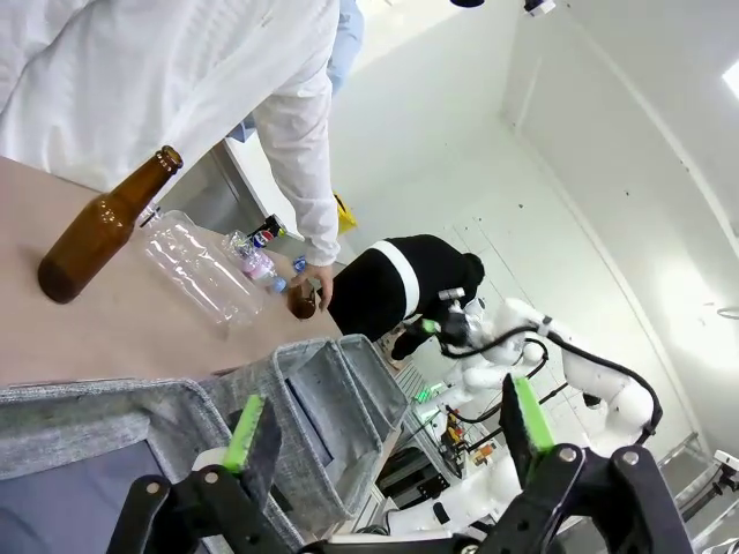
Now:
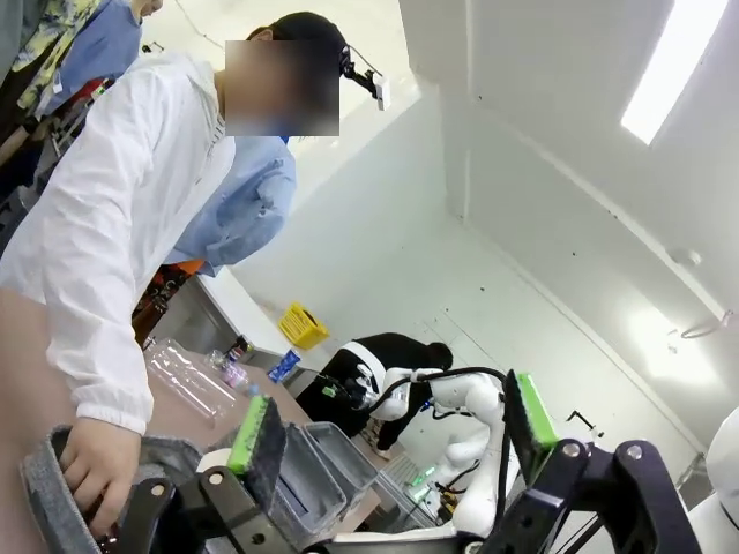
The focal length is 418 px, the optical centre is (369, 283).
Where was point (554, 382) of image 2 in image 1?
[574, 320]
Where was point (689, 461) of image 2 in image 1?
[683, 437]
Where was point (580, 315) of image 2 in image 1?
[614, 258]
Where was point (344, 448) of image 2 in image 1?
[372, 365]
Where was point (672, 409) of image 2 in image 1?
[681, 380]
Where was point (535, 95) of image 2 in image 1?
[634, 18]
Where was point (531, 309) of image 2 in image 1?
[567, 240]
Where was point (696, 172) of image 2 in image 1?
out of view
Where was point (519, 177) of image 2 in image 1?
[591, 99]
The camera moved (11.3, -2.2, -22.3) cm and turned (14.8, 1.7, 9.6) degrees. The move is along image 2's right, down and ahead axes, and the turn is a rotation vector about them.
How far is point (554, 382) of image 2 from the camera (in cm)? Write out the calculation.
In image 1: (574, 320)
Lens distortion: too large to triangulate
Depth by eye ≈ 337.6 cm
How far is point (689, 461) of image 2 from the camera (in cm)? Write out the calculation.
In image 1: (683, 437)
Lens distortion: too large to triangulate
Depth by eye ≈ 284.7 cm
